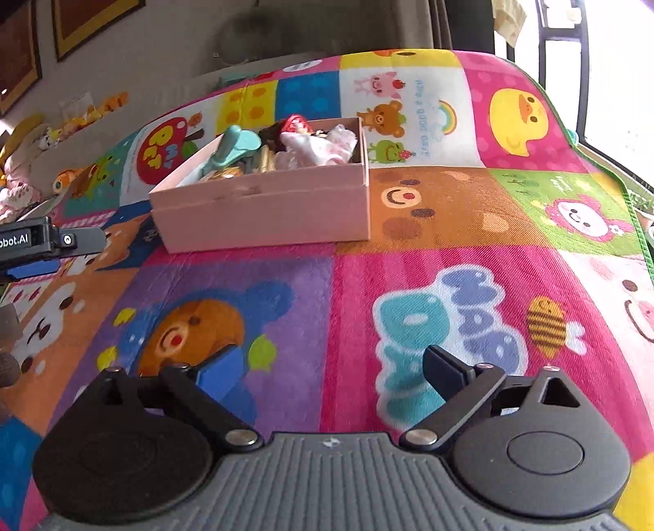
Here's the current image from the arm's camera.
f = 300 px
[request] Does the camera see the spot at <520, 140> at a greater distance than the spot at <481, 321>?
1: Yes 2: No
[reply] 1: Yes
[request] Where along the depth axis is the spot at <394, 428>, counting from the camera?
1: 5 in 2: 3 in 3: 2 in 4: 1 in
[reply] 1: 5 in
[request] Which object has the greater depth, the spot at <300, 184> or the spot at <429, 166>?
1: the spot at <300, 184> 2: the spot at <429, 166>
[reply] 2: the spot at <429, 166>
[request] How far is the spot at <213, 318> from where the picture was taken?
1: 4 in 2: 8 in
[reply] 2: 8 in
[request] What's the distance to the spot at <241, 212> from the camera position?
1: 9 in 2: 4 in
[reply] 1: 9 in
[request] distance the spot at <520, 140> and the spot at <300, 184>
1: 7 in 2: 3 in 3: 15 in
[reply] 3: 15 in
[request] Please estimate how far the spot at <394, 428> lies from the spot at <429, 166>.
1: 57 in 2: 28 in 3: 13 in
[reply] 3: 13 in
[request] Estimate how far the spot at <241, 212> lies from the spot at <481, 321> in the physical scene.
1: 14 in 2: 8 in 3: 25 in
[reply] 2: 8 in
